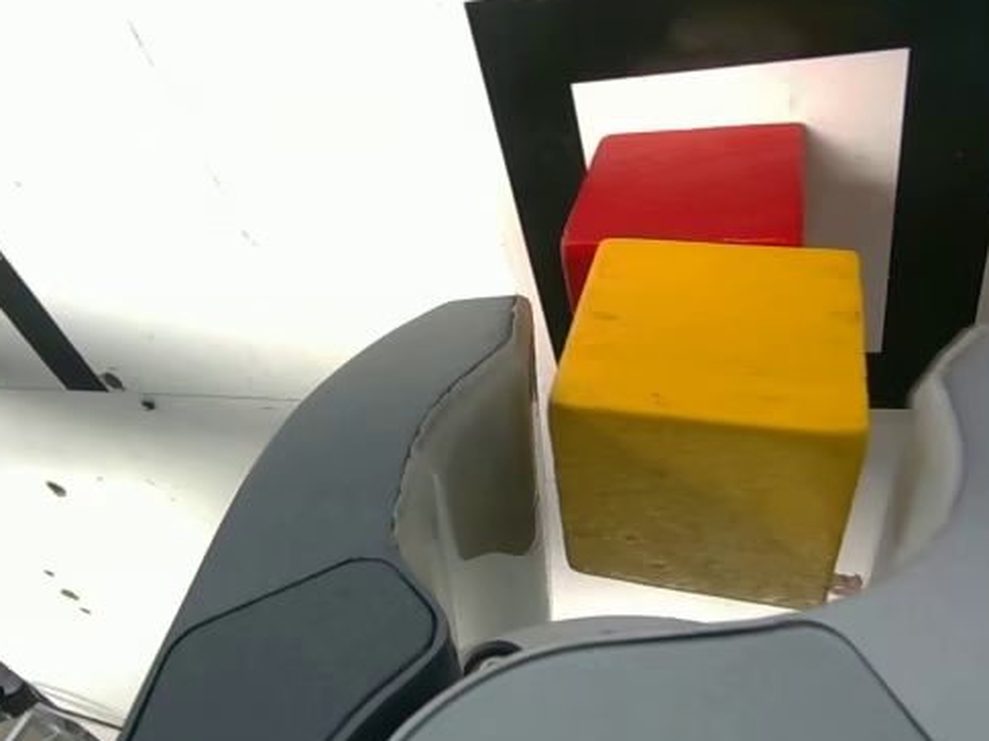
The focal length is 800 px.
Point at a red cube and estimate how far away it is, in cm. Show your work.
Location: (684, 184)
Opposite edges: (567, 228), (803, 163)
Span in the image = √((803 - 567)² + (228 - 163)²) = 245 px
Physical span ≈ 4.4 cm
Depth = focal length × physical span / span in the image = 800 × 4.4 / 245 = 14.4 cm
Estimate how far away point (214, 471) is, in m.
0.298
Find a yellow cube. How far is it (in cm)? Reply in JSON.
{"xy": [713, 387], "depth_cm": 10.0}
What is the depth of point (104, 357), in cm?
26.7
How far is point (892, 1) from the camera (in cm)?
13.3
